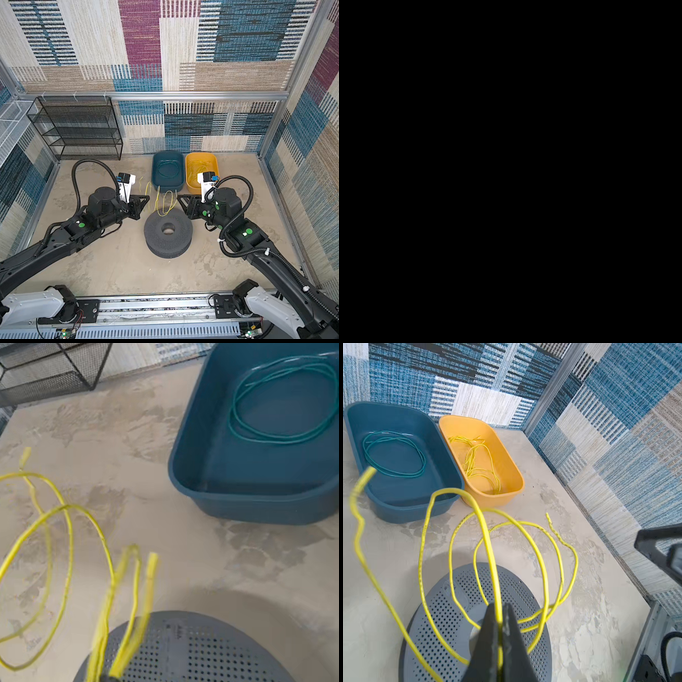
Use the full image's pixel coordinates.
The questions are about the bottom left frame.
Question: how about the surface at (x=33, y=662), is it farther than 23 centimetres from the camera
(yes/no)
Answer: Yes.

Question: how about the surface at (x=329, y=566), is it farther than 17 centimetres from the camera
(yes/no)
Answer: Yes.

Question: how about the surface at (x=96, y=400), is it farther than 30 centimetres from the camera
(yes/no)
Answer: Yes.

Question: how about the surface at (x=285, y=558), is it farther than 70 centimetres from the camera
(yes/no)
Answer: No.

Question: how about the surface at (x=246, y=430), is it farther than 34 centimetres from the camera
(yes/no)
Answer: Yes.

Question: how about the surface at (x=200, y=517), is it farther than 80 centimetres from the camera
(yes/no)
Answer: No.

